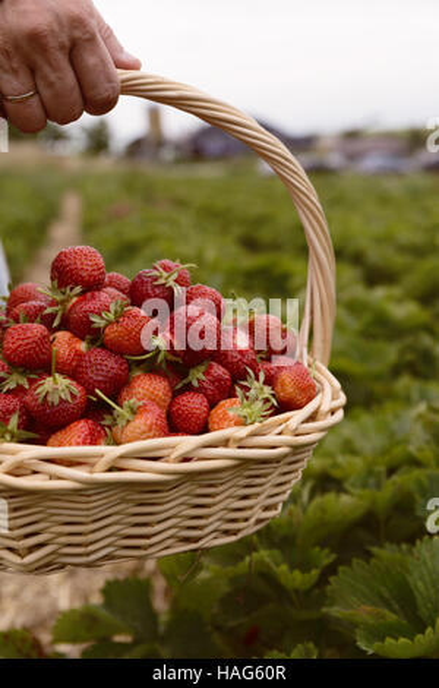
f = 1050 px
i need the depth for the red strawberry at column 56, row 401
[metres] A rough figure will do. around 0.56 m
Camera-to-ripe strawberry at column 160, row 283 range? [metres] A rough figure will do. around 0.62 m
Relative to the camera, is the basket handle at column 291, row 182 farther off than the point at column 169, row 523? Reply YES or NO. YES
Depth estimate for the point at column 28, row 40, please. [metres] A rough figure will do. around 0.58 m
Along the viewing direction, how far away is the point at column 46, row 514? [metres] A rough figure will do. around 0.54 m
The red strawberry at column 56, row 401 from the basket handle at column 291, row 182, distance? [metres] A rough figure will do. around 0.20 m
